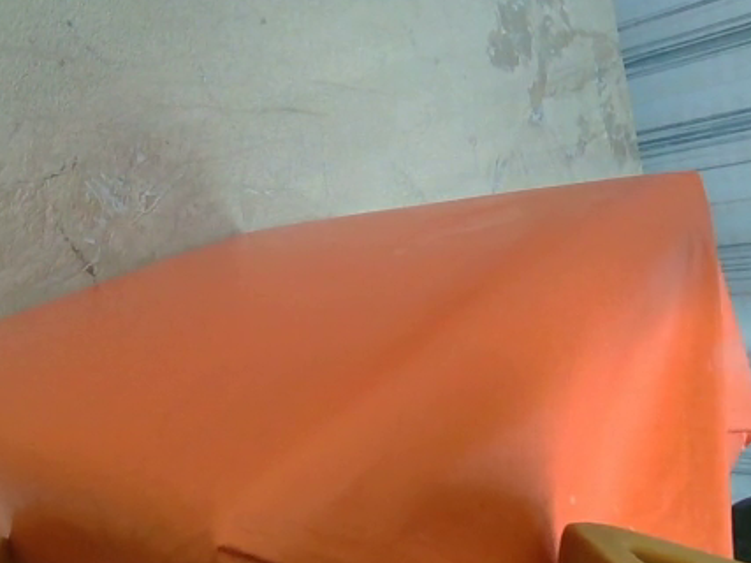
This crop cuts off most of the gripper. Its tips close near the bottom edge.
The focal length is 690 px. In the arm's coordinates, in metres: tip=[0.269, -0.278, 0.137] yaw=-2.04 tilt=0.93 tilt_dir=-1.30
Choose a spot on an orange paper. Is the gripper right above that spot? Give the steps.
Orange paper: pixel (284, 463)
Going straight down, the gripper lands at: (280, 560)
Error right in the picture ≈ -0.017 m
Error up in the picture ≈ 0.015 m
Picture right, in the arm's axes = (cos(yaw), sin(yaw)) = (cos(-2.04), sin(-2.04)) = (-0.452, -0.892)
Picture up, in the arm's axes = (-sin(yaw), cos(yaw)) = (0.892, -0.452)
Move = error right × picture right + error up × picture up = -0.017 × (-0.452, -0.892) + 0.015 × (0.892, -0.452) = (0.021, 0.008) m
Target = tip + move = (0.269, -0.278) + (0.021, 0.008) = (0.290, -0.270) m
Length of the move = √(0.021² + 0.008²) = 0.022 m
Lined up (within 0.02 m)? 0.022 ≥ 0.02, so no
